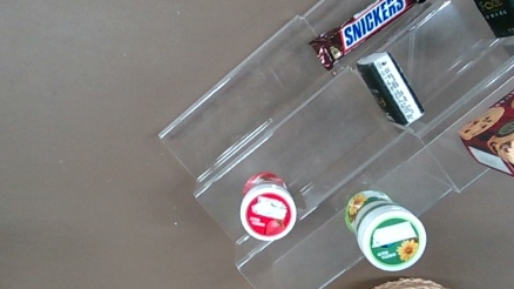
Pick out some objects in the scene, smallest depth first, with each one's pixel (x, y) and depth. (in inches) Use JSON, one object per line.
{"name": "white red-labeled container", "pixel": [389, 235], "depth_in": 14.4}
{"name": "white red-labeled container", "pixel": [268, 212], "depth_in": 15.5}
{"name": "chocolate candy bar", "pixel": [380, 73], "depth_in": 16.9}

